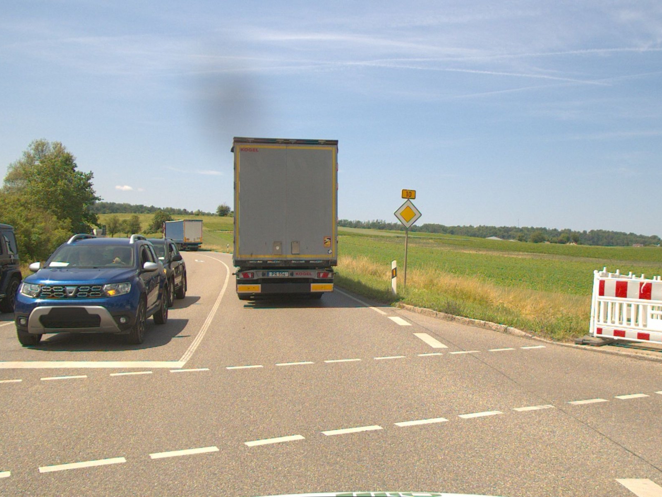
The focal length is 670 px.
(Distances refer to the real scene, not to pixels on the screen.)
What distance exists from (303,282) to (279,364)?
764 cm

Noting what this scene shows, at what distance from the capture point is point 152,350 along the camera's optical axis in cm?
994

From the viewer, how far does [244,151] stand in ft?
51.5

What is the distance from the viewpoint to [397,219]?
61.9 feet

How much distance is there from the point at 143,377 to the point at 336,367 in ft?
8.04

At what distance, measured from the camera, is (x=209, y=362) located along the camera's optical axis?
8.94 metres

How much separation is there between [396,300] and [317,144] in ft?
14.2

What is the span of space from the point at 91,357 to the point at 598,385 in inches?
260

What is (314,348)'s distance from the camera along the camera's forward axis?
406 inches

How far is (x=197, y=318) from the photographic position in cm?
1442

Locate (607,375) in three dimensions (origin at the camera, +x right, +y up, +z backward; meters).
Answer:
(3.52, -1.53, -8.40)

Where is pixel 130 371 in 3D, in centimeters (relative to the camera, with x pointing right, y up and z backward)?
(-245, -143, -826)

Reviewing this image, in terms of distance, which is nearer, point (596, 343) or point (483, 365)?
point (483, 365)

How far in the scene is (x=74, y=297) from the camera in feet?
32.0

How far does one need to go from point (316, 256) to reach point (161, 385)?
8.68m

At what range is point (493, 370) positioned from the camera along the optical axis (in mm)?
8544

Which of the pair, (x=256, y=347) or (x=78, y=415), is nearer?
(x=78, y=415)

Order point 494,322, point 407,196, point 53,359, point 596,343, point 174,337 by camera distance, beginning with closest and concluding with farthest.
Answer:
1. point 53,359
2. point 596,343
3. point 174,337
4. point 494,322
5. point 407,196

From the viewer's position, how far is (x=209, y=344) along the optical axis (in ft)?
34.5

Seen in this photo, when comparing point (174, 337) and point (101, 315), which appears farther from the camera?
point (174, 337)

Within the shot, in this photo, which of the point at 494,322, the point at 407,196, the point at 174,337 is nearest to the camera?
the point at 174,337

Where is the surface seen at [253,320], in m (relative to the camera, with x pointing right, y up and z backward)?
(-1.61, -1.43, -14.02)

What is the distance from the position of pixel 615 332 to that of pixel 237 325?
681cm
